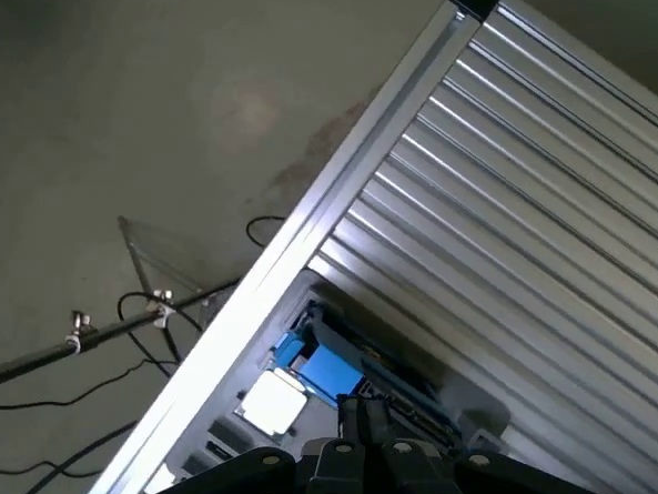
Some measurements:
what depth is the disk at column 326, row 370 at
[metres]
0.213 metres
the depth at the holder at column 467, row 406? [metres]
0.367 metres
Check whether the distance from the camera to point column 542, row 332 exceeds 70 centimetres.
nope
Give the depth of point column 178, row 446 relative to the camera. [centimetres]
36.9 centimetres
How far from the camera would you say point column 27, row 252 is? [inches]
48.5 inches
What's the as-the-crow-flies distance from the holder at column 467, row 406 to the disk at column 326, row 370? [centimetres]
20.8 centimetres
